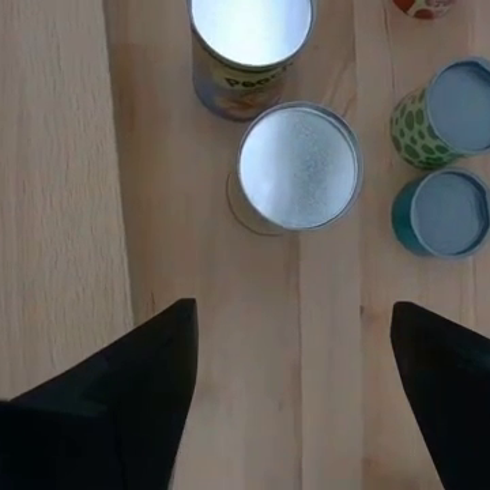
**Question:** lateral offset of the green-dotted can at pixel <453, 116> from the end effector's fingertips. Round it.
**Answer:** 11 centimeters to the right

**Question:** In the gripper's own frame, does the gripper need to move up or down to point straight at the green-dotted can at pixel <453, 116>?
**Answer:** up

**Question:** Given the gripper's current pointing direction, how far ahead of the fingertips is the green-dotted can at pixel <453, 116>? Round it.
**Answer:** 20 centimeters

